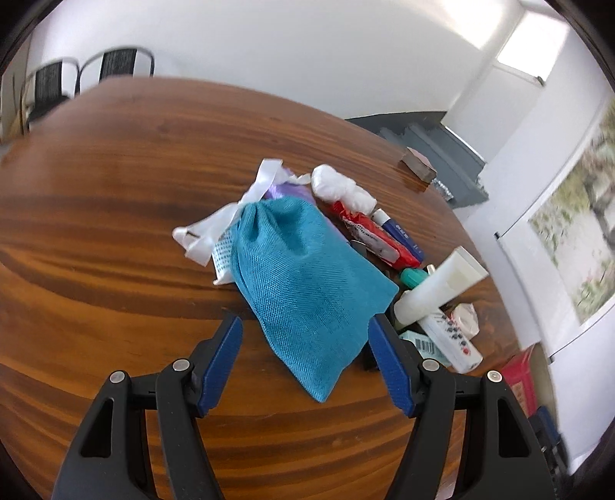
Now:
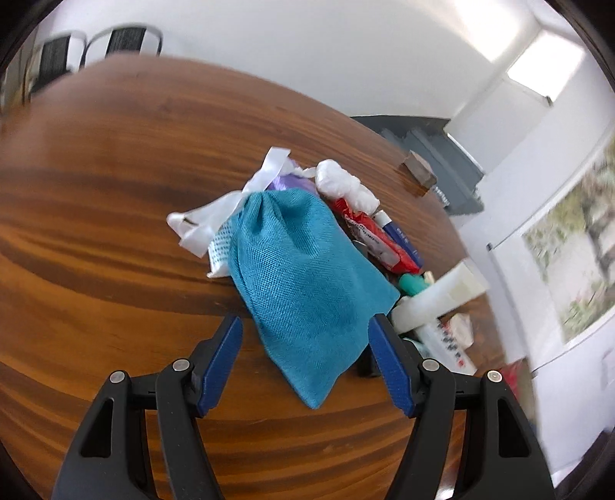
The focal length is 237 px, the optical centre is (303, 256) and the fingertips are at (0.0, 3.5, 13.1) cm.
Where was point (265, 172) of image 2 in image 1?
[260, 183]
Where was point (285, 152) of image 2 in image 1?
[277, 163]
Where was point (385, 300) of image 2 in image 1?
[384, 297]
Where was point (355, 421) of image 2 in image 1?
[362, 414]
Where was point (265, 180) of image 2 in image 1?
[259, 191]
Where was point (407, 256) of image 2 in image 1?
[407, 251]
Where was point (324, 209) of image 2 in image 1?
[315, 213]
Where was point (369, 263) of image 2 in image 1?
[366, 261]
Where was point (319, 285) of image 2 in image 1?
[314, 283]
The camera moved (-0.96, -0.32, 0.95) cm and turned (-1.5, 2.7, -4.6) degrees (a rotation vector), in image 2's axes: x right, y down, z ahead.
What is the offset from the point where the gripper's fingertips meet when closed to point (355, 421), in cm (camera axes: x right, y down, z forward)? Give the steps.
Same point in image 1: (362, 414)
Lens distortion: too large to triangulate
Estimated depth ≈ 13.6 cm
Right of the camera ≈ 3.7 cm
Down from the camera ≈ 11.8 cm
From the fingertips = (right, down, depth) - fingertips = (3.7, 11.8, 13.6) - (0.0, 3.5, 13.1) = (3.7, 8.3, 0.5) cm
Would closing now pinch that exact spot? no
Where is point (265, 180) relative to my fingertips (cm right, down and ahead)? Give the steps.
Same point in image 1: (259, 191)
Lens distortion: small
With the camera's turn undone = (259, 191) rotated by (1.5, -2.7, 4.6) degrees = (253, 180)
Parallax in x = 253 - 265 = -12 px
Pixels from centre = 253 - 303 = -50 px
Depth = (focal length * move right - pixels from centre * move ahead) / parallax = (237 * (-0.96) - (-50) * 0.95) / (-12) = (-227.52 - (-47.5)) / (-12) = -180.02 / (-12) = 15.0 cm
Right of the camera ≈ -2.5 cm
Down from the camera ≈ -5.0 cm
From the fingertips = (right, down, depth) - fingertips = (-2.5, -5.0, 15.0) - (0.0, 3.5, 13.1) = (-2.5, -8.5, 1.9) cm
Would closing now pinch that exact spot? no
